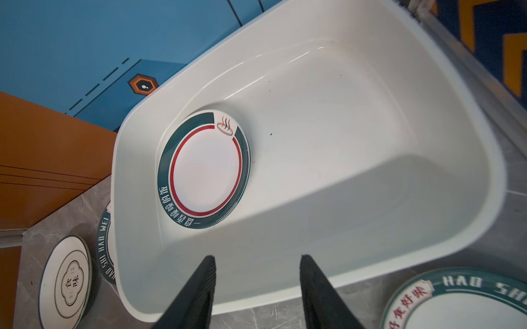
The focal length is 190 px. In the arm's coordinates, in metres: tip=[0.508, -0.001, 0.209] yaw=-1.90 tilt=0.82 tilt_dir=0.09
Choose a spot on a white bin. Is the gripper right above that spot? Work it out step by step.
White bin: at (376, 190)
Spot straight below the gripper: (307, 231)
Offset right in the image ≈ 0.091 m
Offset up in the image ≈ 0.050 m
Image right, in the arm's axes = (cos(yaw), sin(yaw)) = (cos(-1.90), sin(-1.90)) = (-0.323, -0.946)
Image up, in the arm's axes = (-sin(yaw), cos(yaw)) = (0.946, -0.323)
Move = offset right × image right + offset up × image up = 0.091 × (-0.323, -0.946) + 0.050 × (0.946, -0.323) = (0.018, -0.102) m
New position = tip + move = (0.508, -0.001) + (0.018, -0.102) = (0.526, -0.103) m
Distance to move = √(0.018² + (-0.102)²) = 0.104 m
Lined up (within 0.02 m)? 0.104 ≥ 0.02, so no
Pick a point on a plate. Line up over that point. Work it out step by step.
Plate: at (204, 167)
Spot straight below the gripper: (307, 231)
Offset right in the image ≈ -0.185 m
Offset up in the image ≈ 0.104 m
Image right, in the arm's axes = (cos(yaw), sin(yaw)) = (cos(-1.90), sin(-1.90)) = (-0.323, -0.946)
Image up, in the arm's axes = (-sin(yaw), cos(yaw)) = (0.946, -0.323)
Move = offset right × image right + offset up × image up = -0.185 × (-0.323, -0.946) + 0.104 × (0.946, -0.323) = (0.158, 0.141) m
New position = tip + move = (0.508, -0.001) + (0.158, 0.141) = (0.666, 0.140) m
Distance to move = √(0.158² + 0.141²) = 0.212 m
Lined up before the move (within 0.02 m)? 0.212 ≥ 0.02, so no
